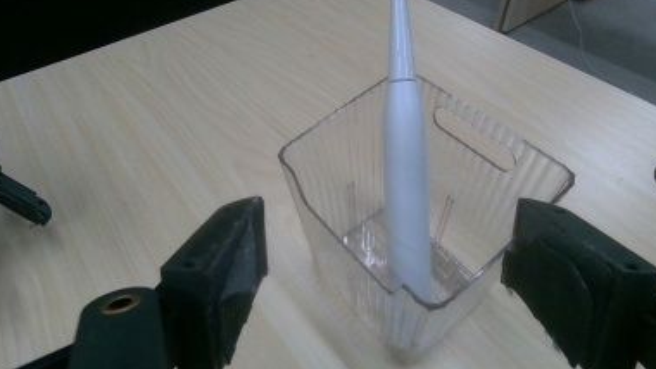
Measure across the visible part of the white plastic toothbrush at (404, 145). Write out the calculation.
Actual size ~ 2.2 cm
Opposite edges: (384, 146), (425, 144)
Size in the image = sqrt((425 - 384)**2 + (146 - 144)**2) = 41 px
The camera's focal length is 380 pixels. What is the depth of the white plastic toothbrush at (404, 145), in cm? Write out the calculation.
Distance = focal length * actual size / size in the image = 380 * 2.2 / 41 = 20.4 cm
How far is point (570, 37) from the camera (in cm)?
161.8
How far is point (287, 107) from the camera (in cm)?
37.6
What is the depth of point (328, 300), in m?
0.250
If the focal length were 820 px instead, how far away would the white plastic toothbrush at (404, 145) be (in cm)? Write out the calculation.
Distance = focal length * actual size / size in the image = 820 * 2.2 / 41 = 44.0 cm
